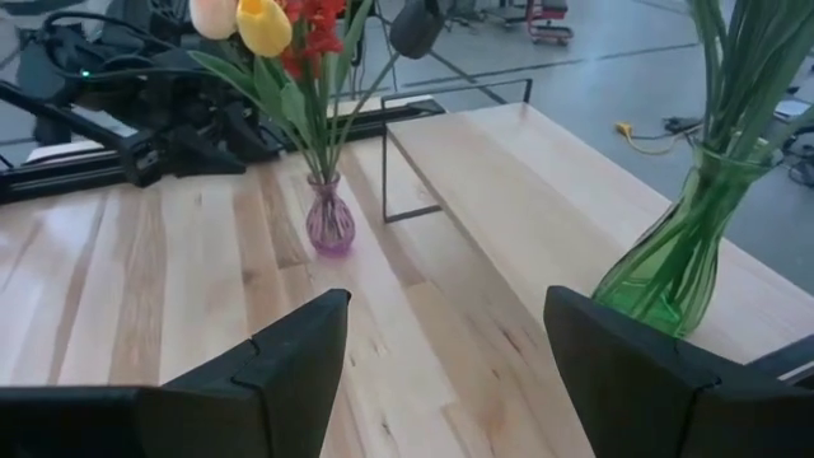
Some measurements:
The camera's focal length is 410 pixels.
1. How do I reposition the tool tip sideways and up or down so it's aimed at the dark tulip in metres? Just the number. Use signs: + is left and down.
[+0.01, -0.09]
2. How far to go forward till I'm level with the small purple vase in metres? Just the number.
0.37
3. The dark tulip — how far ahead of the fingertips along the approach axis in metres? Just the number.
0.24
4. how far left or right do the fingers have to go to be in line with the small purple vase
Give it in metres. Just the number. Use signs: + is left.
+0.11
